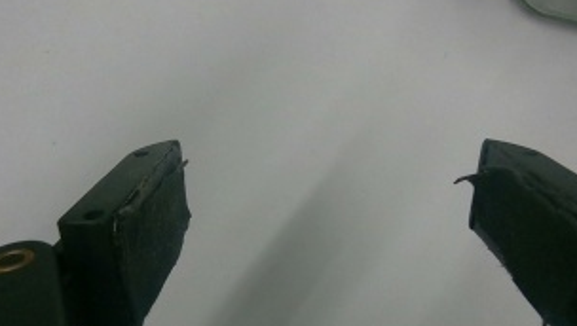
point (272,243) camera distance	157 millimeters.
range to point (316,114)	174 millimeters.
point (338,126) z distance from camera	174 millimeters.
point (205,262) camera distance	153 millimeters.
point (268,292) → point (249,235) length	22 millimeters.
point (249,235) depth from viewpoint	157 millimeters.
range to point (268,292)	152 millimeters.
